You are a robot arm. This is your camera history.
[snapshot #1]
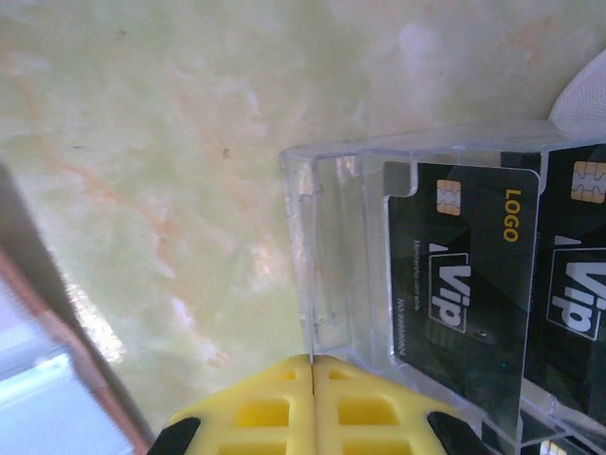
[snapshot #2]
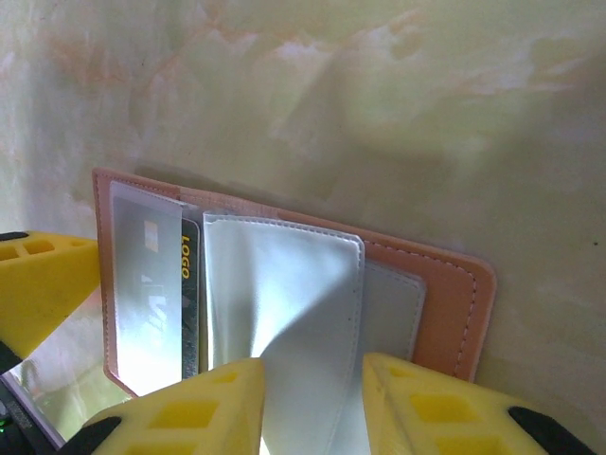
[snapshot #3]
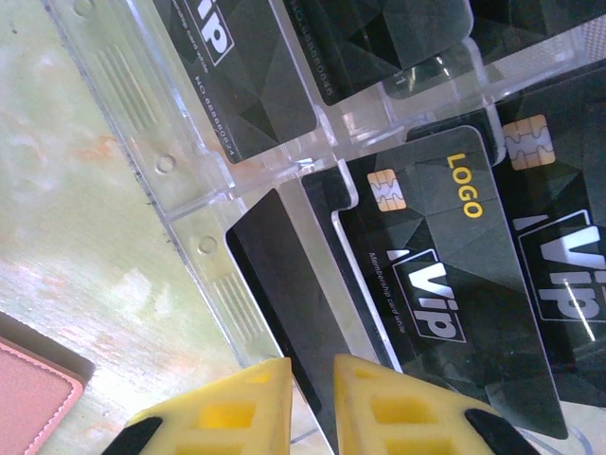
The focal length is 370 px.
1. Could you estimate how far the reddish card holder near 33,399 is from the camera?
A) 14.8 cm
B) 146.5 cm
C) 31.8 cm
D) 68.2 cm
A)
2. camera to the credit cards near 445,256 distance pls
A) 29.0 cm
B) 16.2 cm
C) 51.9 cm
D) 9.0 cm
D)
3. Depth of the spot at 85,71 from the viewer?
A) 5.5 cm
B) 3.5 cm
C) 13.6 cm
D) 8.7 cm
C)
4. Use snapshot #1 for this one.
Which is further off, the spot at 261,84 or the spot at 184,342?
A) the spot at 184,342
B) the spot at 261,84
A)
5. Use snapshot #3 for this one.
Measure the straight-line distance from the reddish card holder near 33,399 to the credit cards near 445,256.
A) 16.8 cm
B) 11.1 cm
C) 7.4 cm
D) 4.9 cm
A)
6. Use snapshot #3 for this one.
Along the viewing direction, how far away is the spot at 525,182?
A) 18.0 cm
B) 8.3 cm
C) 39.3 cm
B)
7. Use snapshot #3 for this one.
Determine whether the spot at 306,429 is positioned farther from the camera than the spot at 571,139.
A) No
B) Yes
B)
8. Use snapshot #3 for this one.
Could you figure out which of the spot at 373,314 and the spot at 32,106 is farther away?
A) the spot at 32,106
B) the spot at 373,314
A)
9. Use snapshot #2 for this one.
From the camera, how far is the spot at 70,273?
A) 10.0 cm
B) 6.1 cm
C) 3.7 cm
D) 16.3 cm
D)
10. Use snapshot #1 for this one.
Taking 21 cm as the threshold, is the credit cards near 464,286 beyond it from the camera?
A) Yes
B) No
B)
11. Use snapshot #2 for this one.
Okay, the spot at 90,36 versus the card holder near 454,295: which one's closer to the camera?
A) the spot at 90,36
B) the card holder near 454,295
B)
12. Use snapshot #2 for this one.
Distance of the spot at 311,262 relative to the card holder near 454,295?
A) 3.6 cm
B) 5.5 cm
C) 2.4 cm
A)
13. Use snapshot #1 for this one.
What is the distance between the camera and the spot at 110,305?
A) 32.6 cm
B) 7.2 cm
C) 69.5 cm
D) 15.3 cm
D)
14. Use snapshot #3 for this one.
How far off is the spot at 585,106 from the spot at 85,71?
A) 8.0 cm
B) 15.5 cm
B)
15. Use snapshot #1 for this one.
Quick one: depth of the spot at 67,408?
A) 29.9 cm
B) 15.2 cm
B)
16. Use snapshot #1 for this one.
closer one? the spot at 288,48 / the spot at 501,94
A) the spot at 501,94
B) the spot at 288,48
B)
